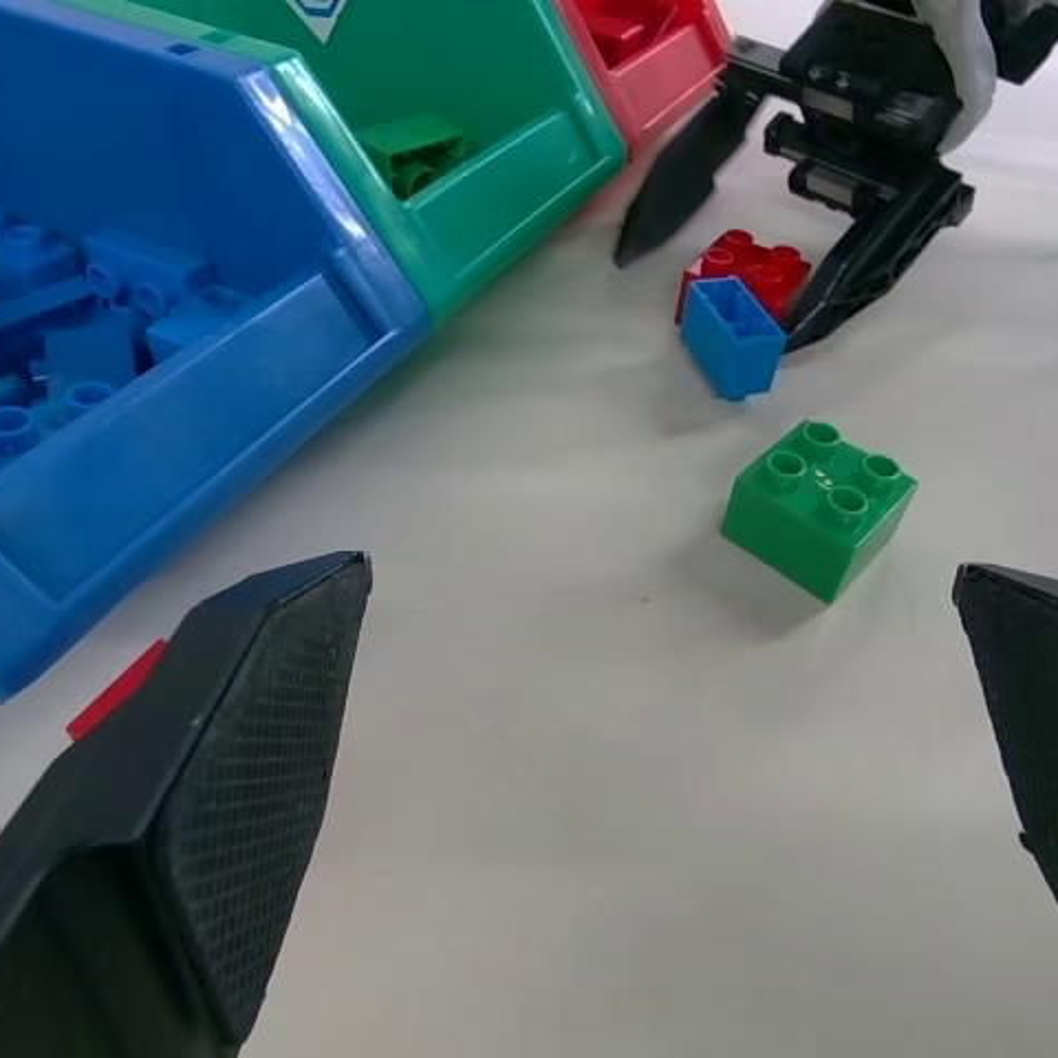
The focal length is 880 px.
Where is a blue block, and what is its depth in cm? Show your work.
Pixel: (732, 340)
Edge pixels: (697, 283), (768, 389)
Size in the image = √((768 - 697)² + (389 - 283)²) = 128 px
True size ≈ 3.7 cm
Distance from the camera = focal length × true size / size in the image = 880 × 3.7 / 128 = 25.4 cm
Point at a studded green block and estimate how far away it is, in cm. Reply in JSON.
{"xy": [816, 505], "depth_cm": 19.6}
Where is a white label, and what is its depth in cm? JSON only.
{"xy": [322, 31], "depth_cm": 29.1}
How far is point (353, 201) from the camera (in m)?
0.197
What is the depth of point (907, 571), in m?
0.210
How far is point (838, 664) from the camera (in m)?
0.190
